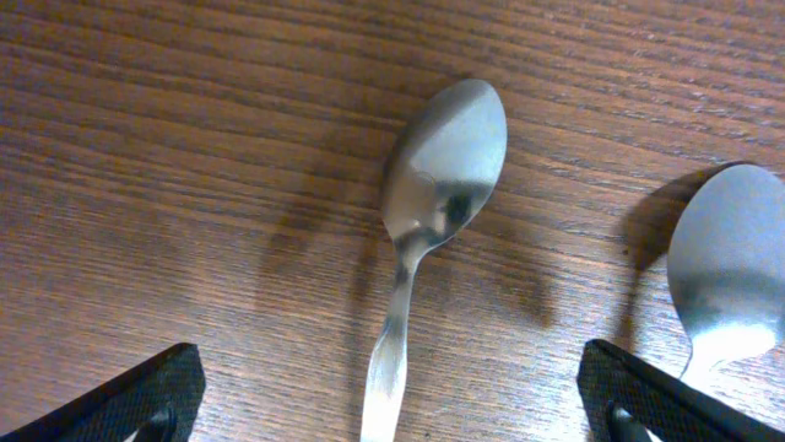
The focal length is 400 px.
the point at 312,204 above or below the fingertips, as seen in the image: above
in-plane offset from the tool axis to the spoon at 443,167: right by 1.3 cm and up by 4.2 cm
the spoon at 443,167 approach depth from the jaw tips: 2.0 cm
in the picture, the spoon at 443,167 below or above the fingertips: above
